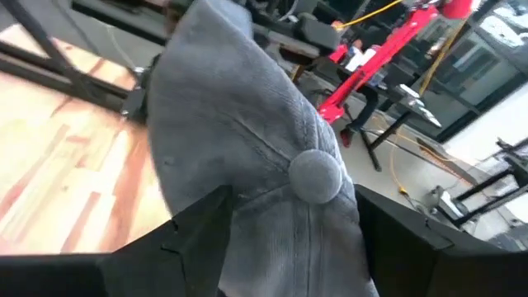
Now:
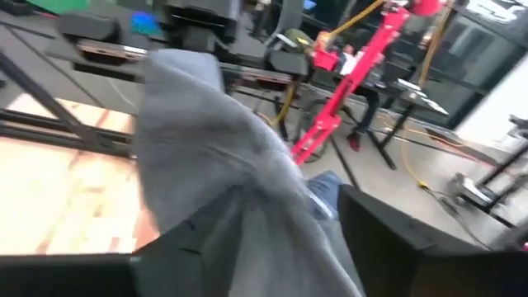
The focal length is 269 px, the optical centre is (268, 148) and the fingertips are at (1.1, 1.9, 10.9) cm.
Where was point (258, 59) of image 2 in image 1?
[288, 25]
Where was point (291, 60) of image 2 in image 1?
[326, 32]
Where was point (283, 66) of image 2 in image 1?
[316, 37]
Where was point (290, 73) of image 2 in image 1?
[321, 47]
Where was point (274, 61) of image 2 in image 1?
[307, 29]
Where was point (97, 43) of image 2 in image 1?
out of view
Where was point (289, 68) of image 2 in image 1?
[323, 41]
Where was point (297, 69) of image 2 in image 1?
[330, 43]
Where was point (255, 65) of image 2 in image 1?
[284, 31]
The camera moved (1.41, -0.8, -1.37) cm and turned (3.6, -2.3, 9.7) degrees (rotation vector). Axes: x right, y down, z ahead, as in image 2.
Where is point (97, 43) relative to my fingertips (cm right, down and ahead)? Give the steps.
Match in image 1: out of view, so can't triangulate
Depth ~ 18.6 cm
Right of the camera ~ -12.0 cm
Down from the camera ~ -7.4 cm
From the fingertips = (right, down, depth) - fingertips = (-12.0, -7.4, 18.6) - (1.1, 1.9, 10.9) = (-13.1, -9.3, 7.7) cm
Is that point where the fingertips would close? no
